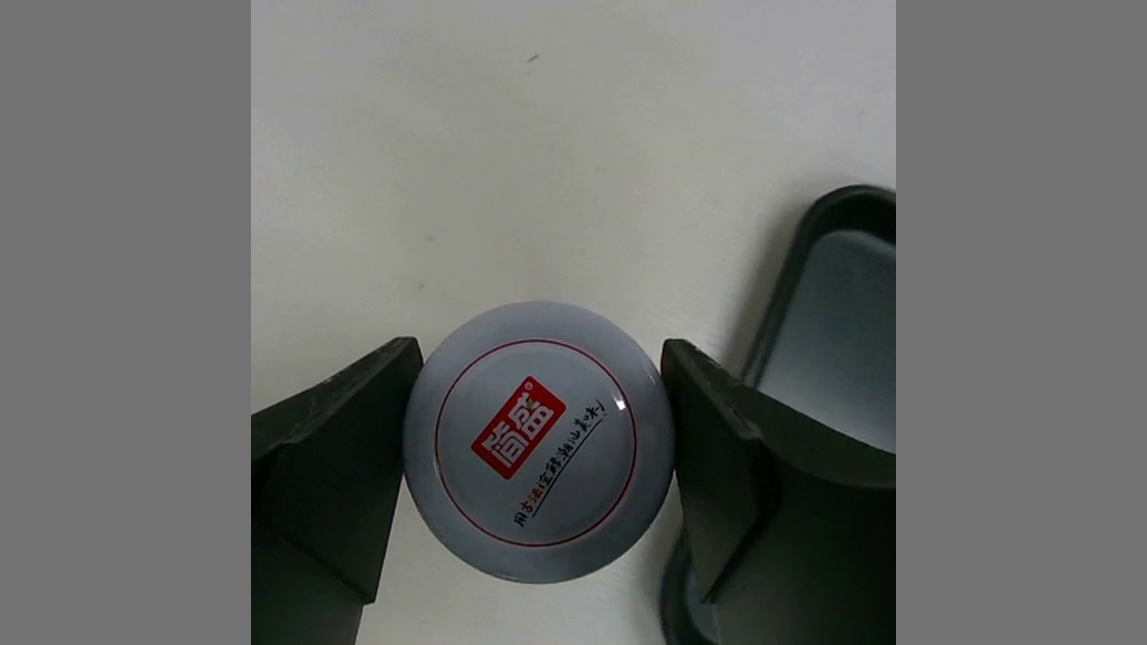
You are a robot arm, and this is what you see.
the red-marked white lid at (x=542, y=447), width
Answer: Close to 2.2 inches.
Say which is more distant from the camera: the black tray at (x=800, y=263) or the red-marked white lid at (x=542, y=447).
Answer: Farther: the black tray
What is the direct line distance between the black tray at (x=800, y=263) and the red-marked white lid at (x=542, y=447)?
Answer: It comes to 8.3 inches.
